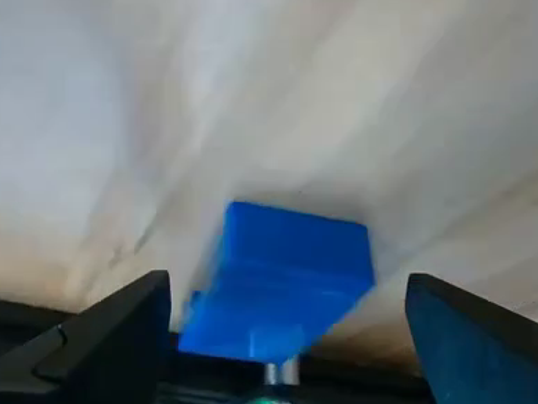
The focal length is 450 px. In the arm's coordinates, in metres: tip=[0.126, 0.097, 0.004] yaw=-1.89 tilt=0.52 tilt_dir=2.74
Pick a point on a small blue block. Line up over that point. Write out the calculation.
Small blue block: pixel (280, 284)
Going straight down, the gripper lands at: (289, 299)
Gap right in the picture ≈ -0.002 m
Gap up in the picture ≈ 0.012 m
Picture right, in the arm's axes = (cos(yaw), sin(yaw)) = (cos(-1.89), sin(-1.89)) = (-0.314, -0.949)
Picture up, in the arm's axes = (-sin(yaw), cos(yaw)) = (0.949, -0.314)
Move = gap right × picture right + gap up × picture up = -0.002 × (-0.314, -0.949) + 0.012 × (0.949, -0.314) = (0.012, -0.002) m
Target = tip + move = (0.126, 0.097) + (0.012, -0.002) = (0.138, 0.095) m
Length of the move = √(0.012² + (-0.002)²) = 0.012 m
Already lined up (within 0.02 m)? 0.012 < 0.02, so yes
